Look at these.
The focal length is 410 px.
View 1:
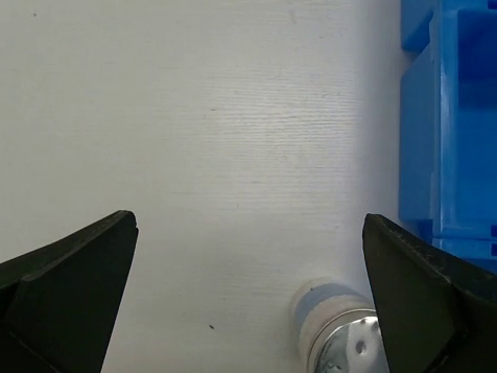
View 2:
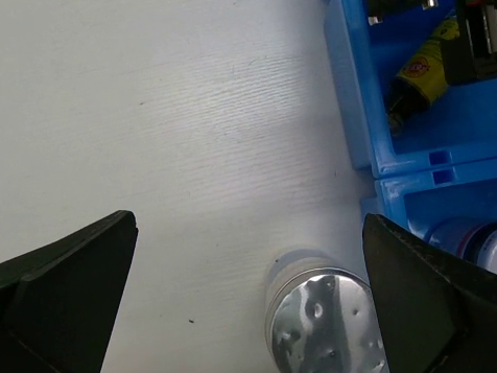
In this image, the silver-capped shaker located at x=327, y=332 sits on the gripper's right.
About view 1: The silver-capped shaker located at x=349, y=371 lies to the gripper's right.
